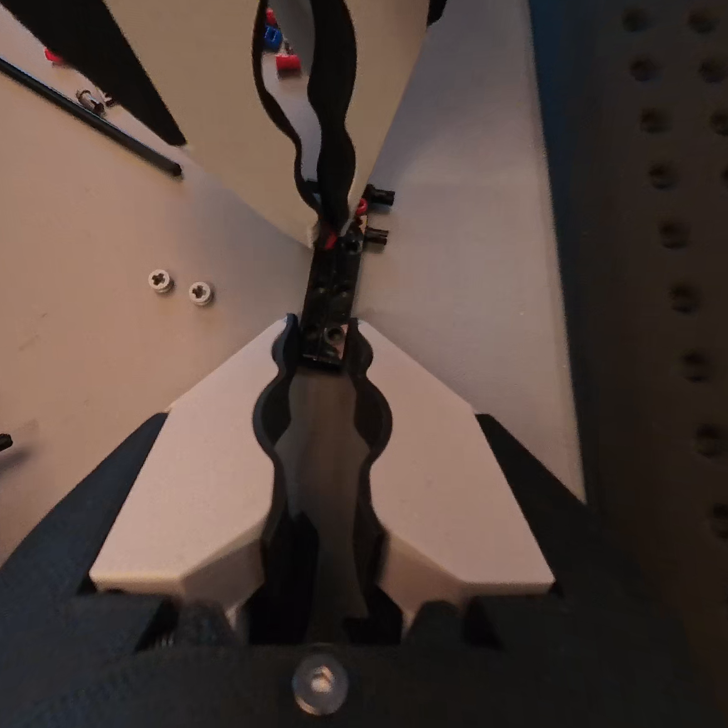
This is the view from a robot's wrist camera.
> Quick one: the surface at (430, 114) or the surface at (88, 310), which is farther out from the camera?
A) the surface at (88, 310) B) the surface at (430, 114)
B)
> Find the distance between the surface at (726, 650) and the surface at (88, 310).
A) 21.2 centimetres B) 4.7 centimetres C) 44.8 centimetres D) 10.0 centimetres
A)
> Camera-to-surface at (142, 155) range?
A) 74.4 centimetres B) 34.8 centimetres C) 16.2 centimetres D) 159.1 centimetres
C)
> How far is the surface at (156, 551) from me, looking through this camera?
A) 26.7 centimetres B) 10.3 centimetres C) 16.6 centimetres D) 6.4 centimetres
D)
> What is the depth value of the surface at (497, 60)?
A) 27.8 centimetres B) 40.4 centimetres C) 19.1 centimetres D) 58.6 centimetres
C)
> So how far away from us is the surface at (726, 650) in this picture?
A) 7.2 centimetres B) 12.3 centimetres C) 20.9 centimetres
B)
> At what distance from the camera does the surface at (260, 176) appear?
A) 5.7 centimetres B) 10.7 centimetres C) 20.1 centimetres D) 37.6 centimetres
B)
> How far is the surface at (260, 176) to the surface at (430, 114)?
A) 10.5 centimetres B) 21.2 centimetres
A)
